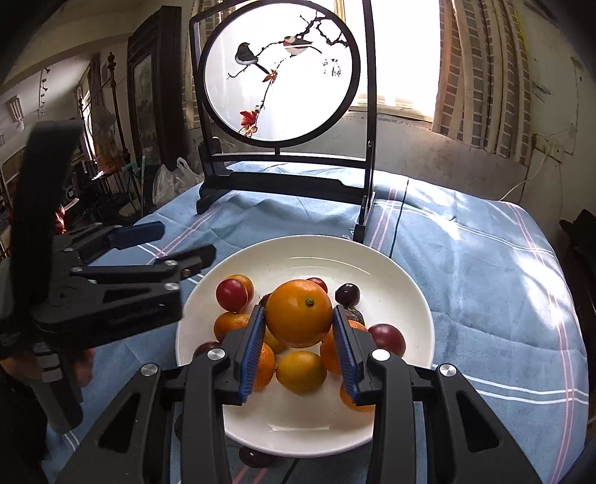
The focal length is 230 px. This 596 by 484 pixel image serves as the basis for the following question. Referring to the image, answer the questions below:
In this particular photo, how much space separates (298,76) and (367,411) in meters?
0.444

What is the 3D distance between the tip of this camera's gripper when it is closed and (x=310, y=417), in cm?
10.5

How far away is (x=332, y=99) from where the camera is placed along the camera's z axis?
30.2cm

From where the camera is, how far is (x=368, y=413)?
0.490ft

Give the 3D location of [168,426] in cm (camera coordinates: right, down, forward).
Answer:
(-4.5, 5.9, 5.2)

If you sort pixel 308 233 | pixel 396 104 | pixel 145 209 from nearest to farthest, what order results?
pixel 308 233 < pixel 396 104 < pixel 145 209

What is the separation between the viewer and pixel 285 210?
17.04 inches

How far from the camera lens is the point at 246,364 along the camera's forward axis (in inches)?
2.92

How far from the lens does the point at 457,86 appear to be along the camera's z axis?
1.650 ft

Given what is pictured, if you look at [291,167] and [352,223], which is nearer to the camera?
[352,223]

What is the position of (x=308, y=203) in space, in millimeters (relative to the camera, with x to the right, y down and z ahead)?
(17, -100, 453)

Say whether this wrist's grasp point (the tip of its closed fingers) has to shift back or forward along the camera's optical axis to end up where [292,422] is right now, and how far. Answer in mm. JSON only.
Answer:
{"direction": "forward", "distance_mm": 24}

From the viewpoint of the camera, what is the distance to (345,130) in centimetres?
93.9

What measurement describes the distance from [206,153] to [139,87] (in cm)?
150.5

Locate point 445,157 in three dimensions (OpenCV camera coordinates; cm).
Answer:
(63.7, -41.8, 78.9)

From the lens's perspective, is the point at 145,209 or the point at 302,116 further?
the point at 145,209

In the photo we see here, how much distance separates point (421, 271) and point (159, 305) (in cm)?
30.5

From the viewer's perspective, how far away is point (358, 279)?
0.887 ft

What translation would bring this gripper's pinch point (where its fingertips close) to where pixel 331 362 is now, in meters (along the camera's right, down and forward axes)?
(0.023, 0.046, 0.030)

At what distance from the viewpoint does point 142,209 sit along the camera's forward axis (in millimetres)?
1508

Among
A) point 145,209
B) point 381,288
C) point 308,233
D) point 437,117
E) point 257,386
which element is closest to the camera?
point 257,386

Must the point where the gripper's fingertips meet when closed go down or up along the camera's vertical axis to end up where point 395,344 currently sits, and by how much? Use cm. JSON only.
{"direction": "down", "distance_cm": 4.0}

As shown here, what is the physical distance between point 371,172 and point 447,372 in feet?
1.098

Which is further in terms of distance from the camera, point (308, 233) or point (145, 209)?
point (145, 209)

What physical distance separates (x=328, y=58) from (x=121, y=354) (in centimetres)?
50.5

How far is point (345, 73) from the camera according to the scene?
269mm

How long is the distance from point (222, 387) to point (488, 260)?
1.341 ft
